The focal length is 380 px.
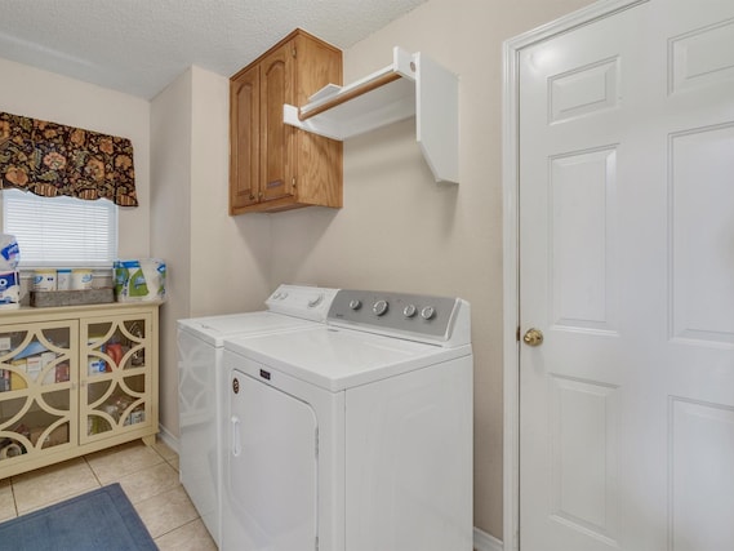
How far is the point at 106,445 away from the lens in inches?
95.1

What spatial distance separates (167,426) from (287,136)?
6.89 feet

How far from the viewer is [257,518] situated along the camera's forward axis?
4.42ft

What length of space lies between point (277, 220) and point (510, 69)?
1.79 m

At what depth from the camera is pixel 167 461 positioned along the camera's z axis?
2.43m

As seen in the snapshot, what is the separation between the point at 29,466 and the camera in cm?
216

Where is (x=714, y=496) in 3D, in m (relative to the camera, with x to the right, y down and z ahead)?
(1.02, 0.65, 1.13)

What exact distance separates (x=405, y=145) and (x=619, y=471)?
1581 mm

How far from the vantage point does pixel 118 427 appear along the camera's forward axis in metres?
2.47

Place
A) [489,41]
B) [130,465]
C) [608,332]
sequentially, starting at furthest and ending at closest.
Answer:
1. [130,465]
2. [489,41]
3. [608,332]

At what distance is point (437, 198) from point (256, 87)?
4.57 ft

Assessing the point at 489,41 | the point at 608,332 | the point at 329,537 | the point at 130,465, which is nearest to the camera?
the point at 329,537

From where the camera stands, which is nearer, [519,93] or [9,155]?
[519,93]

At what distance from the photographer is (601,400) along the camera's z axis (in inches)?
52.6

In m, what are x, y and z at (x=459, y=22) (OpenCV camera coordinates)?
(0.41, -1.12, 1.70)

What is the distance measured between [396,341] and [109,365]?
79.4 inches

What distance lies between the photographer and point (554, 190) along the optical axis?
4.70 ft

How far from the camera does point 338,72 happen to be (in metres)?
2.24

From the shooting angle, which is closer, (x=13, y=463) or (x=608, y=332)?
(x=608, y=332)

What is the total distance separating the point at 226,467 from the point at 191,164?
1772 mm

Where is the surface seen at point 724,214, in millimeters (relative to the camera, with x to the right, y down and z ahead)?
(1030, -175, 1100)

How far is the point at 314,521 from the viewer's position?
3.58 feet
